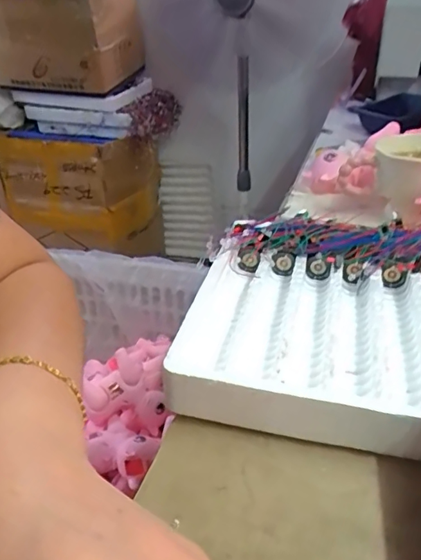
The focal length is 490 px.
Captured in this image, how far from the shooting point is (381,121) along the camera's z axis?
35.14 inches

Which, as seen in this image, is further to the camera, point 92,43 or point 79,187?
point 79,187

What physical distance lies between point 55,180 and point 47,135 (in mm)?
138

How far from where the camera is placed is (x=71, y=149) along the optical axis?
135.8cm

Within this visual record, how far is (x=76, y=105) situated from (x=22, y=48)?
0.202 meters

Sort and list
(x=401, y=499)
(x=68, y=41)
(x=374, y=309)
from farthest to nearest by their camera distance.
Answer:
1. (x=68, y=41)
2. (x=374, y=309)
3. (x=401, y=499)

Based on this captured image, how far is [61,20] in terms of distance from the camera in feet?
4.104

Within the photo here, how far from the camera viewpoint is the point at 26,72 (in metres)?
1.367

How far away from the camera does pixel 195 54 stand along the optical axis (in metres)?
1.379

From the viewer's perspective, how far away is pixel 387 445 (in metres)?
0.298

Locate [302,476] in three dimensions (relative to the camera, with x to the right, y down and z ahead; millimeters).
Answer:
(55, 118, 297)

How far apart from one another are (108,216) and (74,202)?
4.62 inches

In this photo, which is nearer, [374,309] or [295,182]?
[374,309]

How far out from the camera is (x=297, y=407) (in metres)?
0.296

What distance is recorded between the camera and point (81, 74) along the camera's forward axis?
1.333m

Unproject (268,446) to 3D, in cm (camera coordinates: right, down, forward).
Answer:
(3.8, 10.8, 31.9)

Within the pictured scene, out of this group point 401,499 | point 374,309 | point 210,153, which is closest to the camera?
point 401,499

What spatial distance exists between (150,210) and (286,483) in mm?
1396

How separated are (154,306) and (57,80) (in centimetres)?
70.8

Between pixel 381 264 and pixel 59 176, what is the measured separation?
1186 millimetres

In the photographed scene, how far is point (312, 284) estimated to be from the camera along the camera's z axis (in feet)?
1.551

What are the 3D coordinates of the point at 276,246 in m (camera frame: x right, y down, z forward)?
(0.063, -0.032, 0.472)
